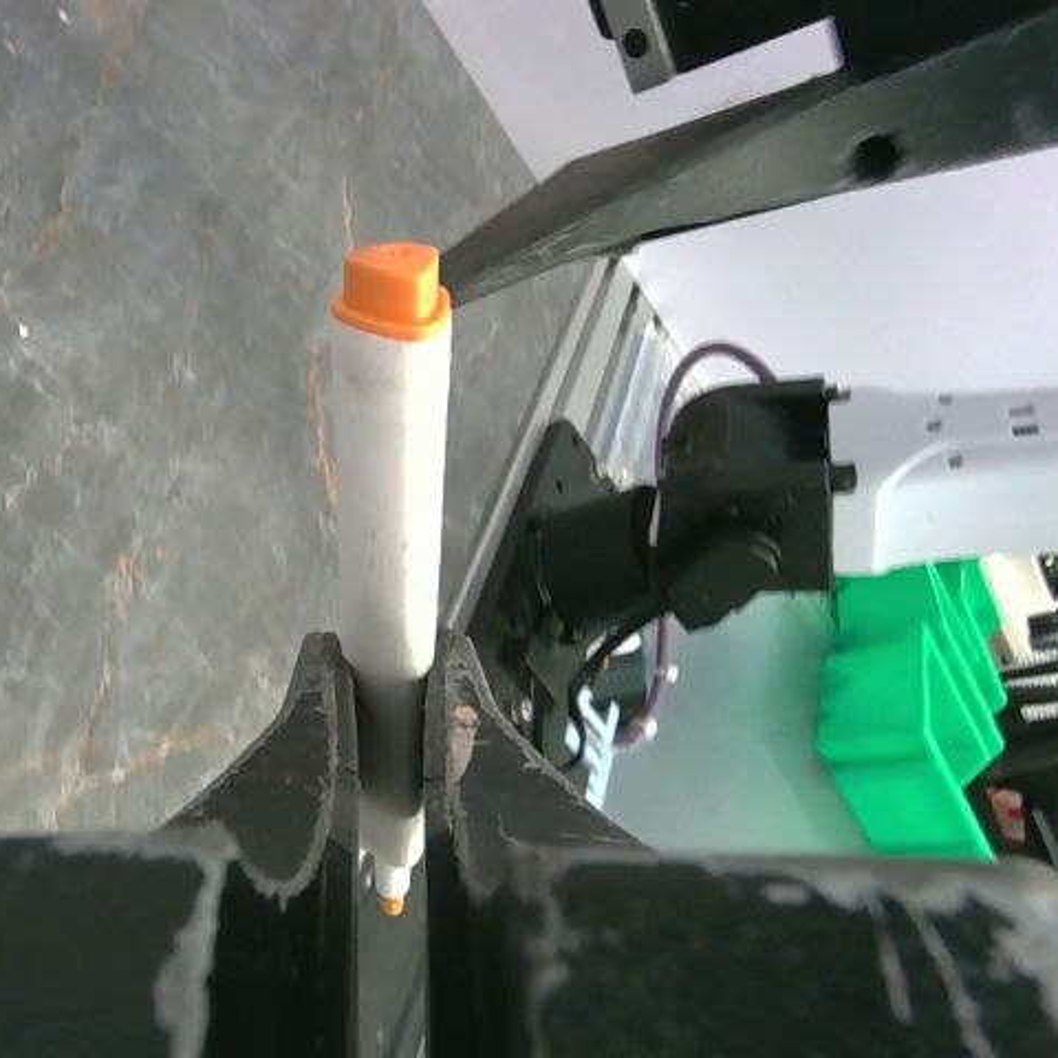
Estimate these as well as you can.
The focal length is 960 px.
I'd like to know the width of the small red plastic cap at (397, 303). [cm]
1.1 centimeters
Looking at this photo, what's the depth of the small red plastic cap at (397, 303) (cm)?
9.6 centimeters
